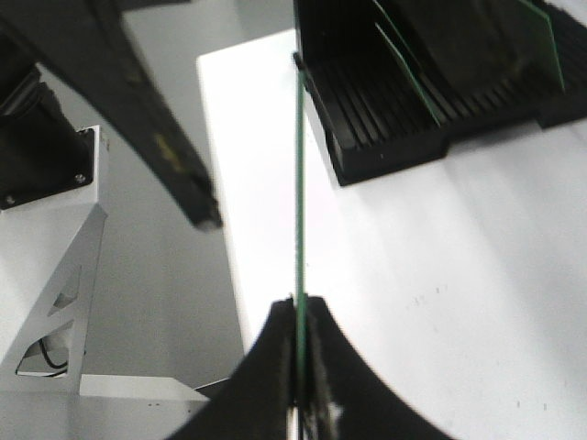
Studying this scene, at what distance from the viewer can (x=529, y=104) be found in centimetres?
37.2

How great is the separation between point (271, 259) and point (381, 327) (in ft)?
0.329

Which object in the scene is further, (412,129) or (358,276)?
(412,129)

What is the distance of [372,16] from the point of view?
451 mm

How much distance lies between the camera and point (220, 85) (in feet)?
1.656

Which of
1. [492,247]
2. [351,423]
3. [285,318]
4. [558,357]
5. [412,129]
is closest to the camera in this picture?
[351,423]

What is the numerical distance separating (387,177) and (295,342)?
0.313 m

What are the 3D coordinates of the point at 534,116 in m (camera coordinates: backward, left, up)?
(-0.382, -0.204, 0.078)

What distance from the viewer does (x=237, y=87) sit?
1.634 feet

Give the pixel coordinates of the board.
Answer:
[299,183]

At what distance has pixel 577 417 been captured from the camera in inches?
10.36

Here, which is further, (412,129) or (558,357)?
(412,129)

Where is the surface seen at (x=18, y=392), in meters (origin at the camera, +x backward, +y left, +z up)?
(-0.456, 0.273, -0.184)

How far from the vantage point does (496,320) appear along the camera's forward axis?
0.997ft

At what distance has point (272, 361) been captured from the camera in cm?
8.3

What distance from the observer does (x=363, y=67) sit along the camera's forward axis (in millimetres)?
446

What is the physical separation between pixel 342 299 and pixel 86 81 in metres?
0.262

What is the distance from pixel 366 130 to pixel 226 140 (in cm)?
14.5
